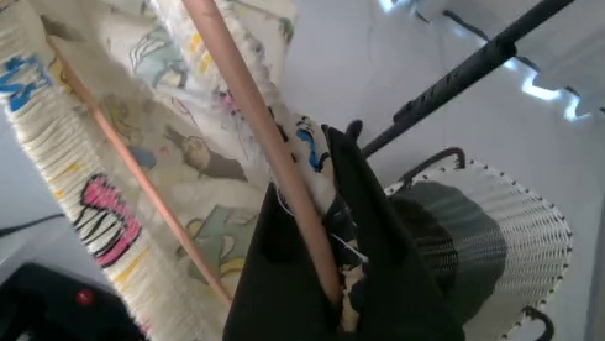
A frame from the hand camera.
Prompt: Estimate the true distance between the point at (435,257) and the point at (545,73). A rough figure will do.
Response: They're about 3 ft apart.

Prompt: Say the depth of the point at (421,14). A rough figure will do.
Response: About 4 ft from the camera.

Prompt: What's the depth of the point at (1,177) in this frame? A rough figure will do.
Response: It's roughly 3 ft from the lens.

Prompt: Determine the additional camera distance of the point at (545,73) over the point at (435,257). A rough figure will do.
Response: Something like 1 ft.

Prompt: How far from the point at (1,177) is the point at (584,94)? A rough figure will do.
Response: I'd say 6 ft.

